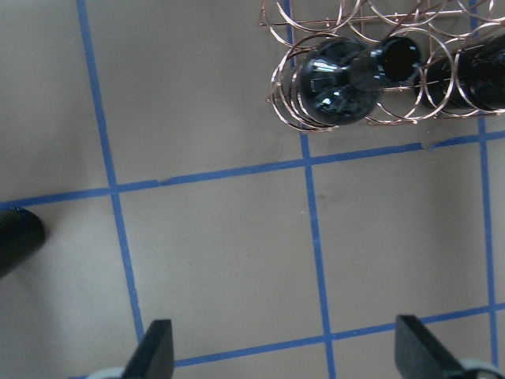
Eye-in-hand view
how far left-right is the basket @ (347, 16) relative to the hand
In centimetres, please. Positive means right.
10
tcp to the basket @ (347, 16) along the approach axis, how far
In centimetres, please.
31
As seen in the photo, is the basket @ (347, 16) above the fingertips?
yes
